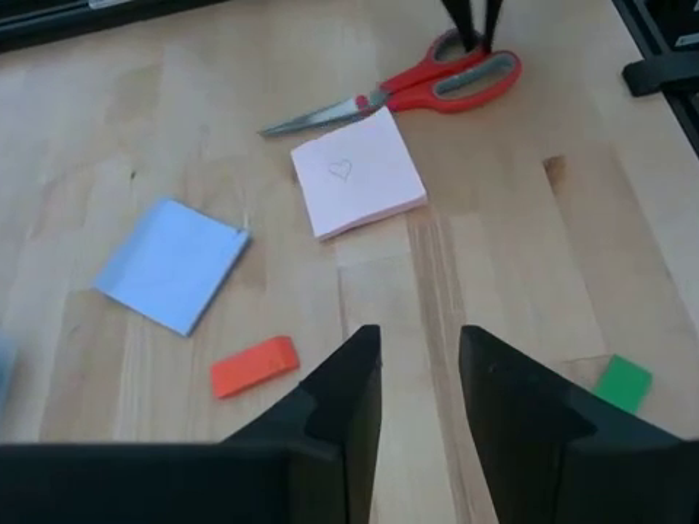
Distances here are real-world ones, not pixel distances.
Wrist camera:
Prompt: how far is it the spot at <139, 176> to the spot at <118, 115>
No need to be exact. Spell it out.
Response: eight centimetres

Prompt: How far do you reckon the spot at <222, 128> is from the spot at <230, 312>? No need to be exact. Spell it out.
Response: sixteen centimetres

Prompt: What is the distance between the camera and the spot at <511, 395>? No need to be exact. Spell it out.
Response: seven centimetres

